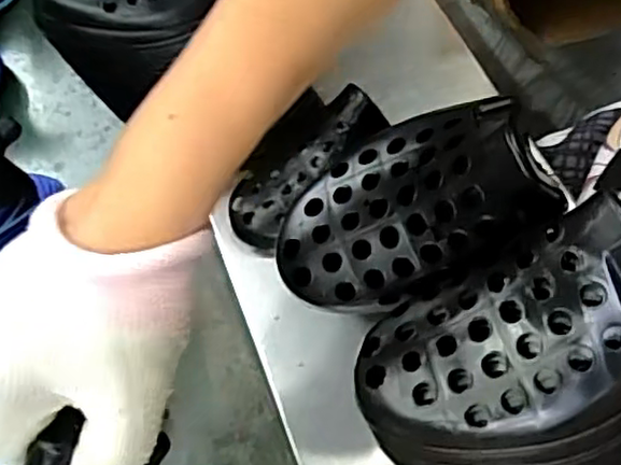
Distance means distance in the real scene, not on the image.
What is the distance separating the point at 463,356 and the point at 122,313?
12.9 cm

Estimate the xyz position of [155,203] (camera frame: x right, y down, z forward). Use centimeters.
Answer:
(-5.2, -1.0, 25.4)

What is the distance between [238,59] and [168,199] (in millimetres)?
55

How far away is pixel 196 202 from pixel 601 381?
166mm

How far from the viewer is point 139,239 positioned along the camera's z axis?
0.252m

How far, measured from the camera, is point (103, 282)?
0.820 feet

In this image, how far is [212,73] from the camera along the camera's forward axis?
10.10 inches

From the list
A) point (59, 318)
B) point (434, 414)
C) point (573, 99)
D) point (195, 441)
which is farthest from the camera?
point (573, 99)

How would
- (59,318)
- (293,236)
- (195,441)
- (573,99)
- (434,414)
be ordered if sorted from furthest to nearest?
(573,99), (195,441), (293,236), (434,414), (59,318)

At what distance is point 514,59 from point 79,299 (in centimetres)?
65.0

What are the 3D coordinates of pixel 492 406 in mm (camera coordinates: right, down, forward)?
(72, 68, 270)

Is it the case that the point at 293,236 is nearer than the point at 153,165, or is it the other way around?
the point at 153,165

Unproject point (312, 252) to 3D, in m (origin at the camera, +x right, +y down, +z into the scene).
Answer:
(0.003, 0.009, 0.331)

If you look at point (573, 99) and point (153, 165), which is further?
point (573, 99)

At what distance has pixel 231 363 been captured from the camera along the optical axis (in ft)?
1.574

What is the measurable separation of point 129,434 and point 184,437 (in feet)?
0.660

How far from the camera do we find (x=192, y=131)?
25.4 centimetres

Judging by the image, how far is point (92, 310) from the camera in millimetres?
252

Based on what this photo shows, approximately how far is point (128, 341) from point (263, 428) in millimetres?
216

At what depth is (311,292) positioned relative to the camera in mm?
334

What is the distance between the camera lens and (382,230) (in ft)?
1.041

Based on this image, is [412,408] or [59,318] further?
[412,408]

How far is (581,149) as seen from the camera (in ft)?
1.699
